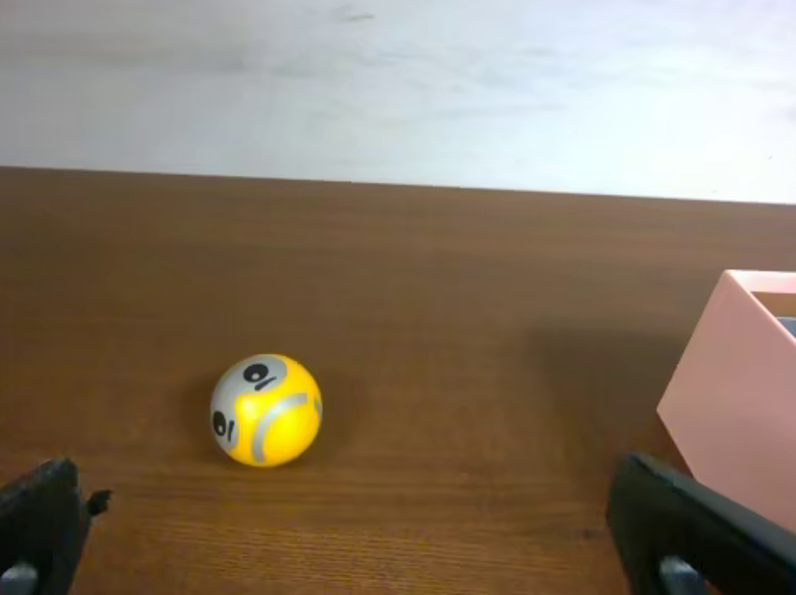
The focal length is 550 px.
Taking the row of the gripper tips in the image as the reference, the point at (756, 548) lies below it.
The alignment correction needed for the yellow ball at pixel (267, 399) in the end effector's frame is 1.6 in left and 3.7 in down.
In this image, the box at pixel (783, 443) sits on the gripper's right.
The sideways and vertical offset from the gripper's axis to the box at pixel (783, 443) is 7.4 in right and 3.6 in down.
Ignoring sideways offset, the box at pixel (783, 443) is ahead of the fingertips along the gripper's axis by 4.5 in.
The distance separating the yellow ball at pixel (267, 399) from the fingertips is 7.0 in.
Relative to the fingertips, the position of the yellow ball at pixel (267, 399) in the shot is higher.
